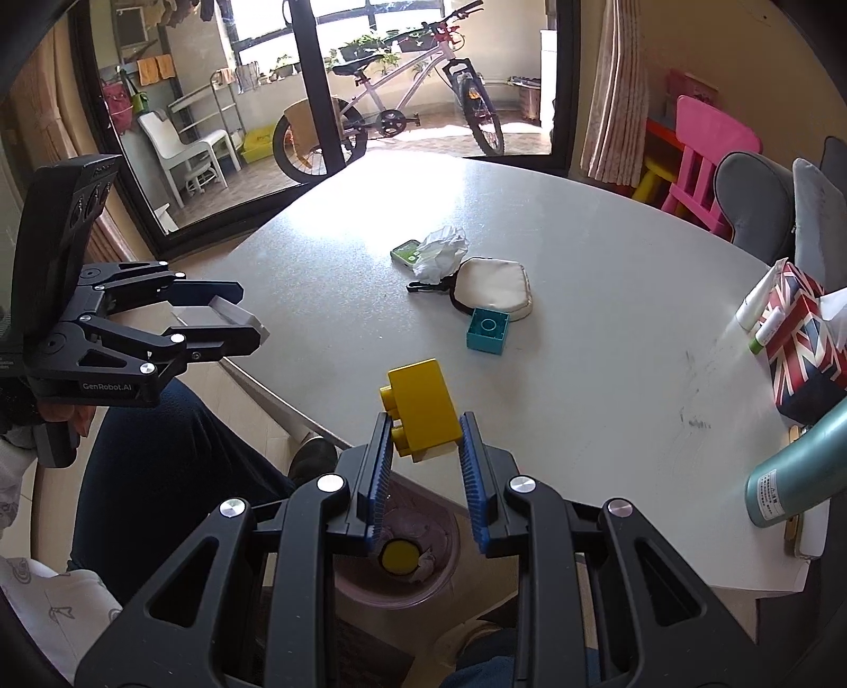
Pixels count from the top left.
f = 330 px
Q1. Rejecting the object shown higher in the frame, which of the tissue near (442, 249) or the yellow toy brick near (416, 397) would be chosen?
A1. the yellow toy brick

Q2. In pixel coordinates where y counts downward from the top row, which of the yellow toy brick near (416, 397) or the tissue has the larger y value?
A2. the yellow toy brick

Q3. Does the tissue fail to be nearer the lens than the yellow toy brick near (416, 397)?
A3. yes

Q4. Which of the yellow toy brick near (416, 397) or the tissue could a straight wire from the camera reach using the shorter length?
A4. the yellow toy brick

